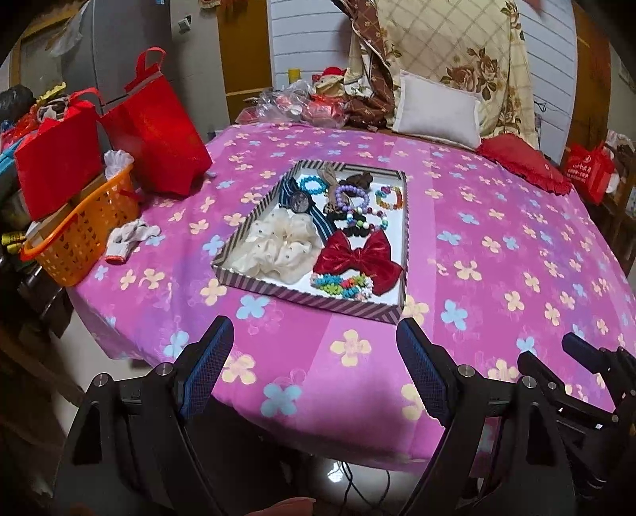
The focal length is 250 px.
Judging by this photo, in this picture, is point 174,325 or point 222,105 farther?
point 222,105

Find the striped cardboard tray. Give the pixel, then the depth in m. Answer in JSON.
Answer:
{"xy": [305, 296], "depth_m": 0.257}

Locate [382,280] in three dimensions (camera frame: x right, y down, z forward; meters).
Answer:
(0.079, 0.025, 0.278)

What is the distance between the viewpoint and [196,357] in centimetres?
8.1

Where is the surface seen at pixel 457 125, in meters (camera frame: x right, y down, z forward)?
(0.613, -0.577, 0.804)

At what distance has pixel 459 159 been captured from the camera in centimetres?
62.8

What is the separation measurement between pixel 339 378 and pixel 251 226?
23.0 centimetres

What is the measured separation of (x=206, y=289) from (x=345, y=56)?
129.6cm

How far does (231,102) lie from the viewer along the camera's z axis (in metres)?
1.256

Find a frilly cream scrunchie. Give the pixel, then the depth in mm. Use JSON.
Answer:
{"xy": [278, 246], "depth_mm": 298}

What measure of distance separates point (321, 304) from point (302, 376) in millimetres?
80

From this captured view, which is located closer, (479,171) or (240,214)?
(240,214)

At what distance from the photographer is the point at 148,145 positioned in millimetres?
344

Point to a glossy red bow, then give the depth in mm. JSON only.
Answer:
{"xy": [357, 258], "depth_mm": 300}

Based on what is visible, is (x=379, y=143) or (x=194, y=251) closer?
(x=194, y=251)

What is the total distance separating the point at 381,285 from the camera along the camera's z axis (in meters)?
0.274

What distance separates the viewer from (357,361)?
8.90 inches

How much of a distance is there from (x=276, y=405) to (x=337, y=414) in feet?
0.186

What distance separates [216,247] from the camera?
0.356 metres

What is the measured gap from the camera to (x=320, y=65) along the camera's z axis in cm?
100.1
